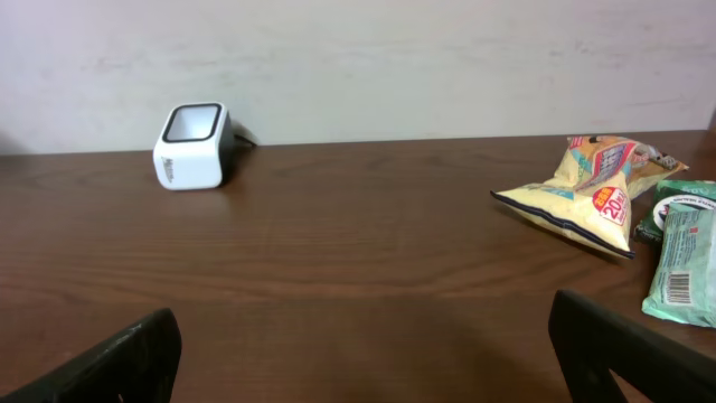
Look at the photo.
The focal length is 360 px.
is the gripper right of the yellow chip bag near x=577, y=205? No.
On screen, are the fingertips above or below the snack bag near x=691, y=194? Below.
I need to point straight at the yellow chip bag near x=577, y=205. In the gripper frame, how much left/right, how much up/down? Right: 20.8 cm, then down: 7.4 cm.
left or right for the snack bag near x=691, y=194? Right.
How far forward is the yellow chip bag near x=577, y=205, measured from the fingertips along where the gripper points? 23.6 cm.
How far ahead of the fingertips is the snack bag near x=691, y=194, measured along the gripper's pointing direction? 25.2 cm.
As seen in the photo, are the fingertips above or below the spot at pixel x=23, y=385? Above.
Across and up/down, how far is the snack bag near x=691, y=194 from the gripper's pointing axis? Right: 32.7 cm, then down: 6.9 cm.
